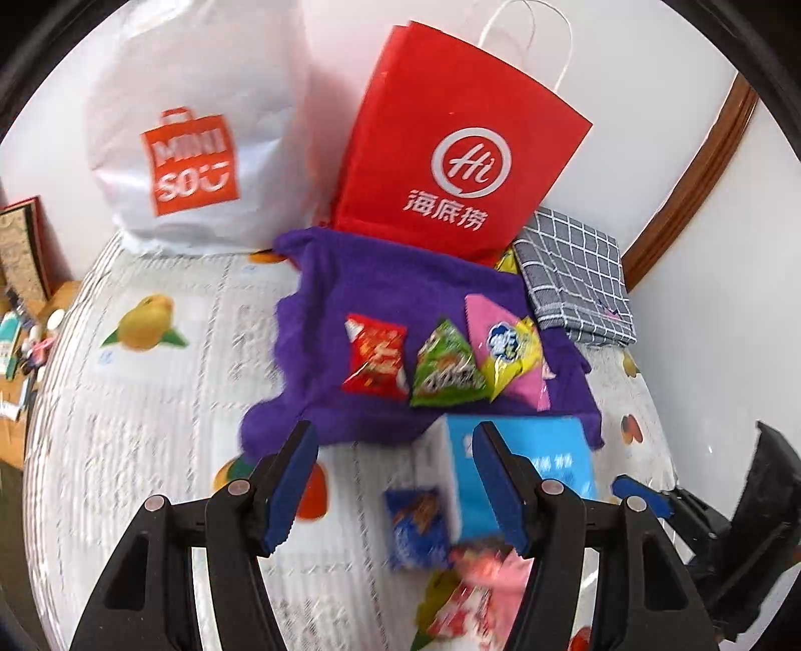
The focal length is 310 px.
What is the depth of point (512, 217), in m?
0.33
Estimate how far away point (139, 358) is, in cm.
19.1
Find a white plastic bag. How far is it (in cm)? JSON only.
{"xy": [198, 152], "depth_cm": 18.0}
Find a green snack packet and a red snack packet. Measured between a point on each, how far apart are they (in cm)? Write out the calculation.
Green snack packet: pixel (449, 378), depth ≈ 25.6 cm
Red snack packet: pixel (376, 353), depth ≈ 25.3 cm
Offset across the image ≈ 6.4 cm
Depth offset = 25.6 − 25.3 = 0.3 cm
Distance = √(offset across the image² + depth offset²) = √(6.4² + 0.3²) = 6.4 cm
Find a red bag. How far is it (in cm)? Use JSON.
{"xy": [457, 147], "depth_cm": 25.0}
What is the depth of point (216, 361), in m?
0.22
